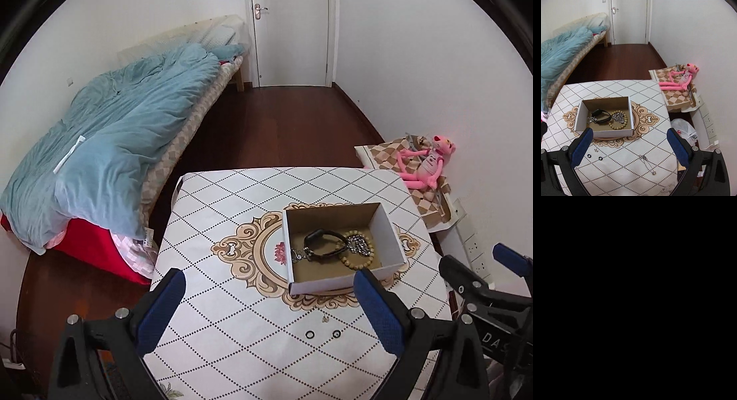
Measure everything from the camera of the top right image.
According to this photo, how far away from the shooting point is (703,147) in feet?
1.747

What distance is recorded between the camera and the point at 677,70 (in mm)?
881

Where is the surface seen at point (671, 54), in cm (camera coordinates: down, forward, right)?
(-57.2, 108.8, 44.7)

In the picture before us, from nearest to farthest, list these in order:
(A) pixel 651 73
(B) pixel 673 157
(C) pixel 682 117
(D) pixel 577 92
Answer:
1. (B) pixel 673 157
2. (D) pixel 577 92
3. (C) pixel 682 117
4. (A) pixel 651 73

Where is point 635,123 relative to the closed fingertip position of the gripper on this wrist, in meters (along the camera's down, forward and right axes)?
(0.051, 0.203, 0.001)

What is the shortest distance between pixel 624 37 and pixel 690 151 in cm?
248.8

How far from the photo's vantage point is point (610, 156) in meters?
0.246

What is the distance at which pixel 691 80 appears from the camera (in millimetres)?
737

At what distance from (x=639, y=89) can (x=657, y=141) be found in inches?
9.73

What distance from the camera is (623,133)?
0.257 m

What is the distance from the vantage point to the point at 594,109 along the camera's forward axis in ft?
1.112

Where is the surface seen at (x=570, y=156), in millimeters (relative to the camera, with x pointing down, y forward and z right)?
(48, 49, -56)

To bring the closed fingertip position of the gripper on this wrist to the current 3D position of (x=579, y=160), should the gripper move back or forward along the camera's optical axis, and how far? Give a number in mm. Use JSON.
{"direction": "back", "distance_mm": 68}

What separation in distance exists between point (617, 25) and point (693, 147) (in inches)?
95.95

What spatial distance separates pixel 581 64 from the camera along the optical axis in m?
1.399

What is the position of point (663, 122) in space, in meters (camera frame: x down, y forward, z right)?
(0.092, 0.339, 0.094)

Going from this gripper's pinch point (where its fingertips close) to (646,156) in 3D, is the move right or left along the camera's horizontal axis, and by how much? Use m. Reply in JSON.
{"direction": "right", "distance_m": 0.041}

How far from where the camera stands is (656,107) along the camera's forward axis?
1.249ft

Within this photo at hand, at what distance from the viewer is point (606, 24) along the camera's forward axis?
4.855 ft

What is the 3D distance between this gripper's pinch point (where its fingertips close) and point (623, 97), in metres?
0.199

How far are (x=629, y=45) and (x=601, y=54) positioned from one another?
79.8 cm

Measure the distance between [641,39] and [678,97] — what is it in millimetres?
2004

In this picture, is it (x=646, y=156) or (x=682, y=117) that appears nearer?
(x=646, y=156)

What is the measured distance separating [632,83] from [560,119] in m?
0.394

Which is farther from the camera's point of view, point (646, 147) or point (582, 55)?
point (582, 55)

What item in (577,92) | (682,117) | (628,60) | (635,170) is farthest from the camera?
(628,60)

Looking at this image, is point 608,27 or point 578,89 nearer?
point 578,89
